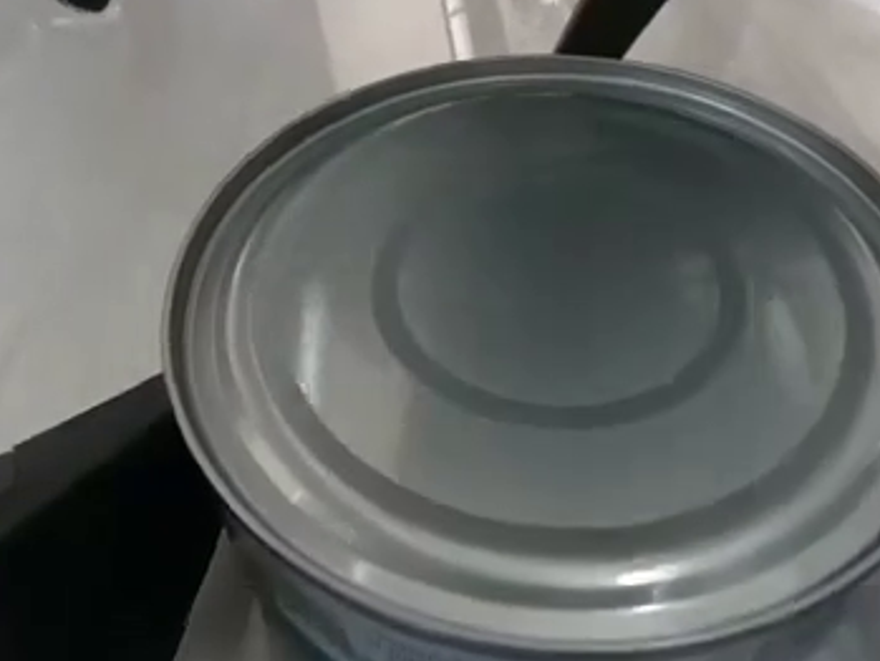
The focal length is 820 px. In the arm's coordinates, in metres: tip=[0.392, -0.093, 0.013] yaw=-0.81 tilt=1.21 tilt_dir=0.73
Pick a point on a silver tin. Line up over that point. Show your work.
Silver tin: at (571, 346)
Spot straight below the gripper: (554, 382)
Gap right in the picture ≈ -0.003 m
Gap up in the picture ≈ -0.013 m, after correcting for the viewing angle (in raw pixels, the point is above the landing spot)
Picture right, in the arm's axes = (cos(yaw), sin(yaw)) = (cos(-0.81), sin(-0.81)) = (0.689, -0.724)
Picture up, in the arm's axes = (-sin(yaw), cos(yaw)) = (0.724, 0.689)
Move = gap right × picture right + gap up × picture up = -0.003 × (0.689, -0.724) + (-0.013) × (0.724, 0.689) = (-0.011, -0.007) m
New position = tip + move = (0.392, -0.093) + (-0.011, -0.007) = (0.381, -0.100) m
Distance to move = √((-0.011)² + (-0.007)²) = 0.013 m
Lined up already (within 0.02 m)? 0.013 < 0.02, so yes
